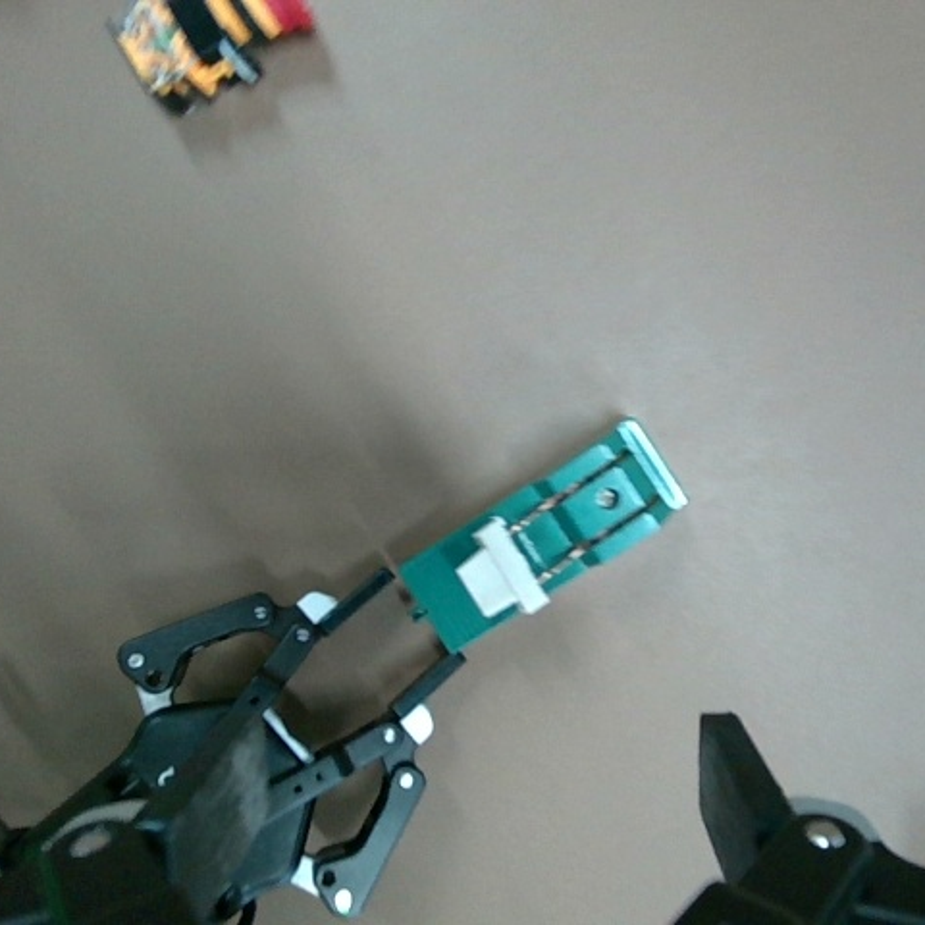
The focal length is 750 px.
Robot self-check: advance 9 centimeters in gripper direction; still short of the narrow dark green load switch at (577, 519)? yes
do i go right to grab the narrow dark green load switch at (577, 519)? yes
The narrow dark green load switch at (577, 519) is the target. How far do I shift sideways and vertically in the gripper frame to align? 2.9 centimeters right, 2.4 centimeters up
